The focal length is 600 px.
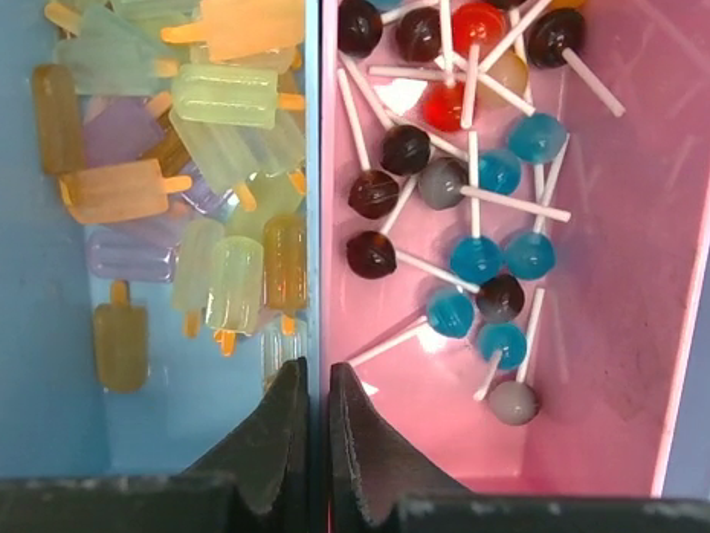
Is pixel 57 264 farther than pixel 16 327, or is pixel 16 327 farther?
pixel 57 264

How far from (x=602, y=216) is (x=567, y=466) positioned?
0.085 metres

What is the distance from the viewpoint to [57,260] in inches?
6.60

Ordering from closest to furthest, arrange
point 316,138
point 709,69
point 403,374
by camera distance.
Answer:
point 316,138 < point 709,69 < point 403,374

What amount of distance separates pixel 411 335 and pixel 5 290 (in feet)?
0.422

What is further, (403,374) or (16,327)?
(403,374)

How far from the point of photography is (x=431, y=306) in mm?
210

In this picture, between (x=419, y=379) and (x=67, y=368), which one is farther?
(x=419, y=379)

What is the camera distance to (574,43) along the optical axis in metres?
0.189

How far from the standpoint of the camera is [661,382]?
15.8 centimetres

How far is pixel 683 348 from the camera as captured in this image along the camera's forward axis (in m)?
0.152

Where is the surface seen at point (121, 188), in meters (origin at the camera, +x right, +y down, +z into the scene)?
(-0.070, -0.023, 0.177)

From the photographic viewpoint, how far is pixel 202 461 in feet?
0.271

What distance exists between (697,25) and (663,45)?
0.011 metres

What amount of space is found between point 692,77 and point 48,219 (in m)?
0.169

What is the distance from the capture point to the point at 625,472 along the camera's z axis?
0.173 meters

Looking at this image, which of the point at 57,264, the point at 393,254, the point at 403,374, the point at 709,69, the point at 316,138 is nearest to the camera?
the point at 316,138

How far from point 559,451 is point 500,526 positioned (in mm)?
192

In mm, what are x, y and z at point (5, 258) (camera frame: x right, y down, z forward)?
(-85, -2, 142)

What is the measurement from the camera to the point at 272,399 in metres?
0.115

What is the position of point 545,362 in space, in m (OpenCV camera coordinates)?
(0.068, 0.034, 0.215)

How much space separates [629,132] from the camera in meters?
0.171

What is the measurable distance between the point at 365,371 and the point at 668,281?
10.4cm
